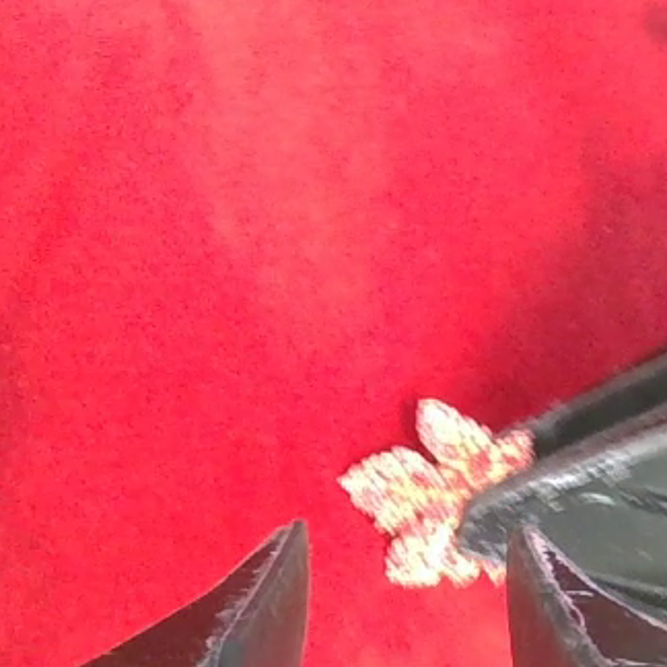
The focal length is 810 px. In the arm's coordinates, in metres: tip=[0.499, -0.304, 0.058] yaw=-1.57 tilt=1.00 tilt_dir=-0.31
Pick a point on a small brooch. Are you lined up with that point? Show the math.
Small brooch: pixel (414, 497)
Spot straight below the gripper: (333, 535)
Gap right in the picture: about 0.019 m
Gap up in the picture: about 0.008 m
Picture right, in the arm's axes = (cos(yaw), sin(yaw)) = (cos(-1.57), sin(-1.57)) = (0.001, -1.000)
Picture up, in the arm's axes = (-sin(yaw), cos(yaw)) = (1.000, 0.001)
Move = gap right * picture right + gap up * picture up = 0.019 * (0.001, -1.000) + 0.008 * (1.000, 0.001) = (0.008, -0.019) m
Target = tip + move = (0.499, -0.304) + (0.008, -0.019) = (0.507, -0.323) m
Distance to move = sqrt(0.008^2 + (-0.019)^2) = 0.021 m
Lined up (within 0.02 m)? 0.021 >= 0.02, so no
